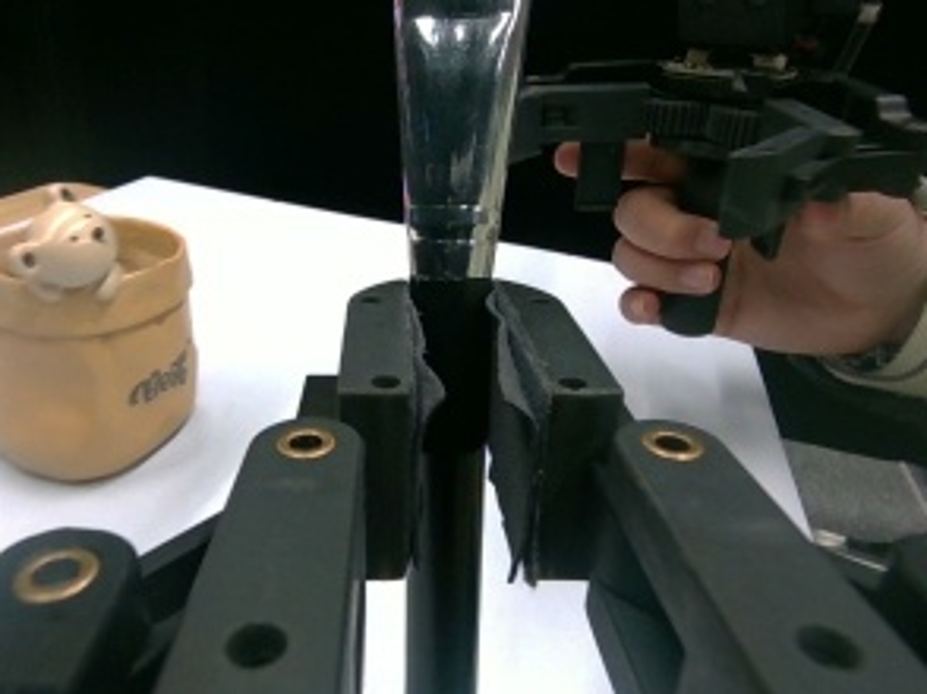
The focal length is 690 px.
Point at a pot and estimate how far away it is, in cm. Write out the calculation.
Position in the image: (80, 370)
Edge pixels: (79, 199), (88, 480)
Apparent span = sqrt((88 - 79)**2 + (480 - 199)**2) = 281 px
Actual span ~ 10.2 cm
Distance = focal length * actual span / apparent span = 690 * 10.2 / 281 = 25.0 cm
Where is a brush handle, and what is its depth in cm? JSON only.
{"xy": [449, 594], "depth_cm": 9.9}
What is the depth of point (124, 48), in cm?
109.8
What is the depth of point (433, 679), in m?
0.102
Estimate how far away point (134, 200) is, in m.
0.559
